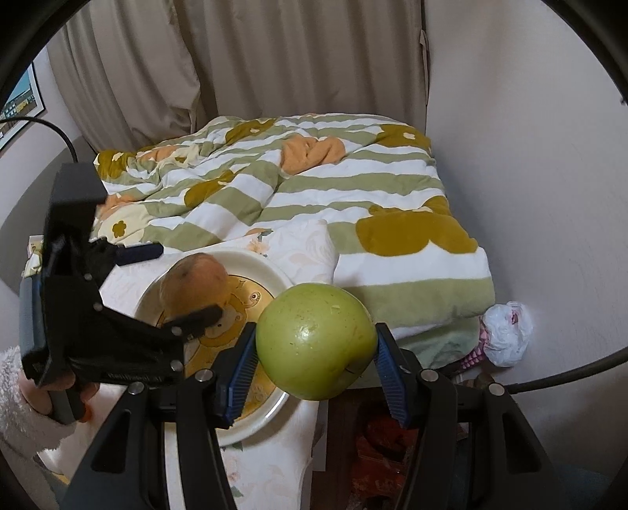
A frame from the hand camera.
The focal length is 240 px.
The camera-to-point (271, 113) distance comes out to 1.116 m.
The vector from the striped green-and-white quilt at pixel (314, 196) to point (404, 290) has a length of 0.380 m.
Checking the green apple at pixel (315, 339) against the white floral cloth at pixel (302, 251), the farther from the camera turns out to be the white floral cloth.
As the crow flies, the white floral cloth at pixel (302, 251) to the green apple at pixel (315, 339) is 0.186 m.
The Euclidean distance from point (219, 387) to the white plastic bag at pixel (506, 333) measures 0.607 m.
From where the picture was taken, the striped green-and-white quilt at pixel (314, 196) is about 0.630 m away.
